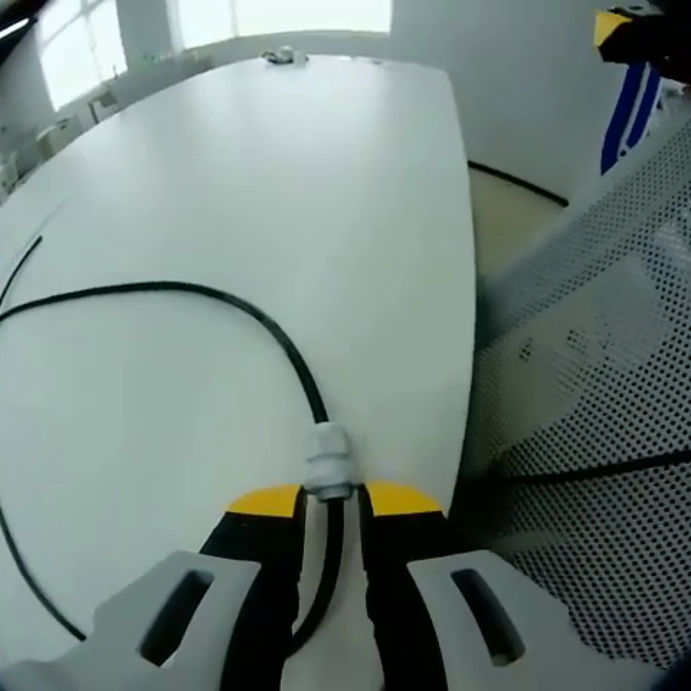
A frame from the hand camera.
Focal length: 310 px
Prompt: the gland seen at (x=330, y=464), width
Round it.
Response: 0.02 m

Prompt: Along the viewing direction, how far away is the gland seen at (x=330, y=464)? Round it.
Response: 0.12 m

